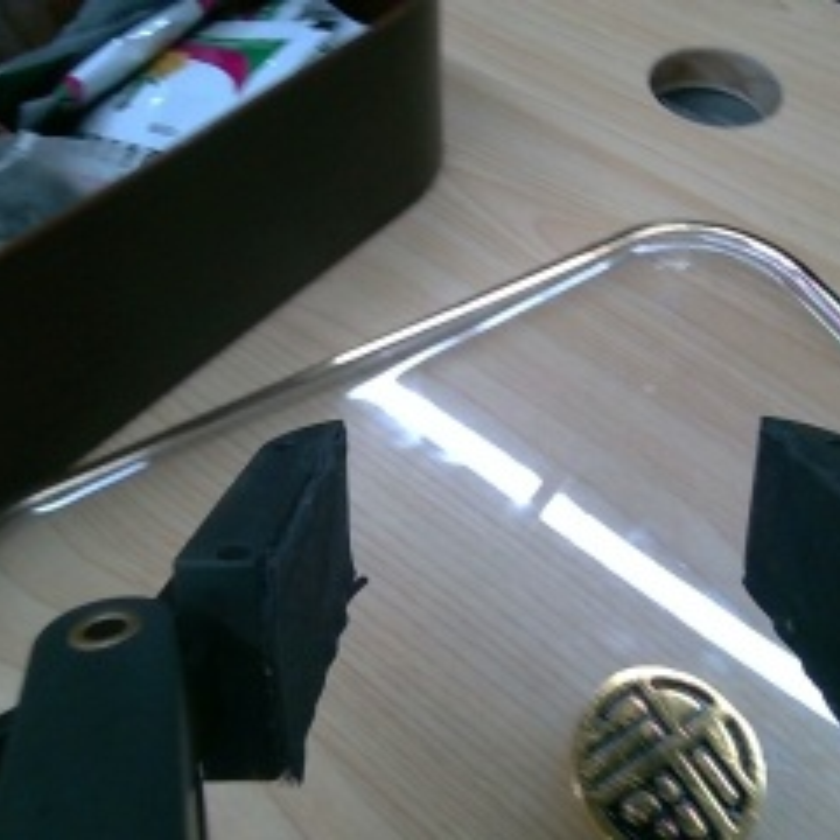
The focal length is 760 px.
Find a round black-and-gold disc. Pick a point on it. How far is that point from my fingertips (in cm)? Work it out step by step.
Where the fingertips would meet: pixel (545, 464), depth ≈ 11.2 cm
Round black-and-gold disc: pixel (670, 761), depth ≈ 15.7 cm
Forward = object depth - fingertip depth = 15.7 - 11.2 = 4.5 cm
Right of the fingertips ≈ 2.9 cm
Down from the fingertips ≈ 6.4 cm
Straight-line distance = √(forward² + right² + down²) = √(4.5² + 2.9² + 6.4²) = 8.3 cm
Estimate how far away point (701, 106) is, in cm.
28.0
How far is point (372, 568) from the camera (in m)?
0.180
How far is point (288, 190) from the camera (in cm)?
19.7
